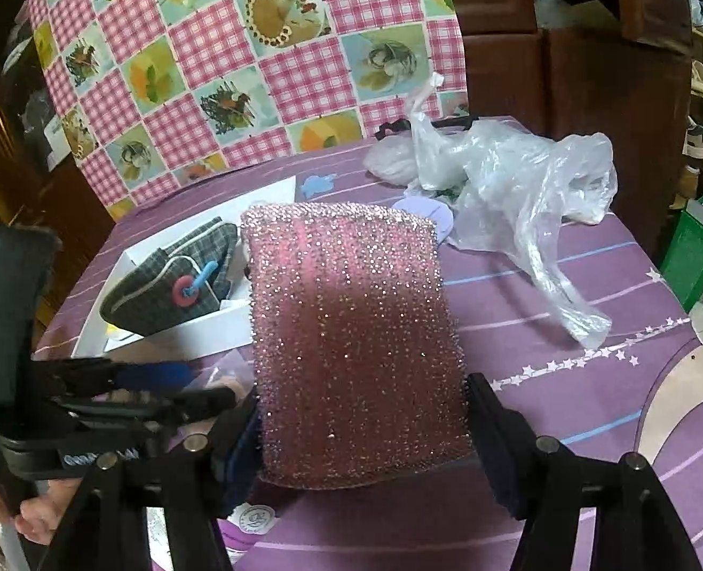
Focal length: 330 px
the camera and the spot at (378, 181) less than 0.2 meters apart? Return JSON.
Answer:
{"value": false}
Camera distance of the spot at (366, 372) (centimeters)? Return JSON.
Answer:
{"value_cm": 9.6}
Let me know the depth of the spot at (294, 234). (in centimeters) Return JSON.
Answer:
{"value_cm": 11.2}
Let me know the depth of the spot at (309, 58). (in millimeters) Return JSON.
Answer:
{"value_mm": 398}
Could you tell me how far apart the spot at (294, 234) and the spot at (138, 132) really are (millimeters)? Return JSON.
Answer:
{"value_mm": 591}
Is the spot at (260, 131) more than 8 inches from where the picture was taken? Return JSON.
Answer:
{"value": true}
